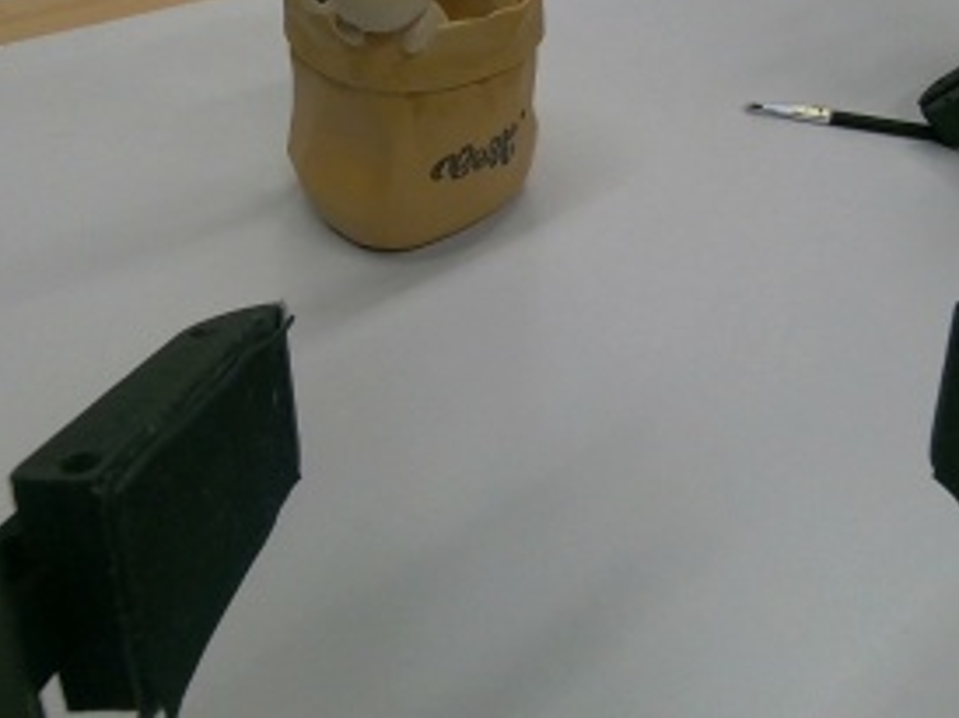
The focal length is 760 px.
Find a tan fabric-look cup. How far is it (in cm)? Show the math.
Position in the image: (414, 120)
Opposite edges: (295, 89), (533, 89)
Span in the image = 533 − 295 = 238 px
Actual span ≈ 7.4 cm
Depth = focal length × actual span / span in the image = 760 × 7.4 / 238 = 23.6 cm
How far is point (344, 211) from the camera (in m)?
0.24
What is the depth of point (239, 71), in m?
0.33
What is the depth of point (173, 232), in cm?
25.4
